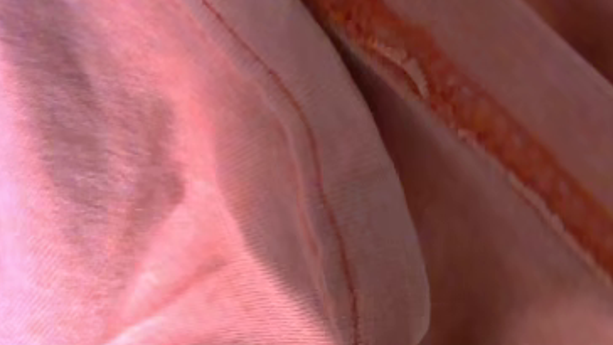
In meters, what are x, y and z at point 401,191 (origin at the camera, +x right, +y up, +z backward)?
(0.021, -0.004, -0.115)

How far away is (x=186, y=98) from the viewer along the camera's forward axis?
0.421ft

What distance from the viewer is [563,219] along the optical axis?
0.344 ft

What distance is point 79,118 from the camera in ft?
0.45

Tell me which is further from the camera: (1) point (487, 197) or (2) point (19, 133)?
(2) point (19, 133)

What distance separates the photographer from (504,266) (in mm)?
110

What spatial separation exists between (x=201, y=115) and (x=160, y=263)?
0.127ft

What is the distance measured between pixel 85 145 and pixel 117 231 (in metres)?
0.02

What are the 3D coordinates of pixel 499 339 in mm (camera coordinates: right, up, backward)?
(41, -36, -111)

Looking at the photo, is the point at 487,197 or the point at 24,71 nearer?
the point at 487,197

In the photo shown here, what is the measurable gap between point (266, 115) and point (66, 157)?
2.07 inches

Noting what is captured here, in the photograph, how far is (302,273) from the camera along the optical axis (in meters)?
0.12

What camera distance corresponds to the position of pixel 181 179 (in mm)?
133

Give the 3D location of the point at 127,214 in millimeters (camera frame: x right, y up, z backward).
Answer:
(-43, -10, -138)

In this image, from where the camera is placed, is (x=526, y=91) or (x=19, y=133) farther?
(x=19, y=133)

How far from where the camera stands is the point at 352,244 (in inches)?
4.52

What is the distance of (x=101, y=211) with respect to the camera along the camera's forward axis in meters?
0.14

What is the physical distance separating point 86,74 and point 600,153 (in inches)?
4.56

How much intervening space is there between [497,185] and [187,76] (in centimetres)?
7.1

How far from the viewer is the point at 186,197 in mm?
134

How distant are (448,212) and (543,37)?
3.9 centimetres
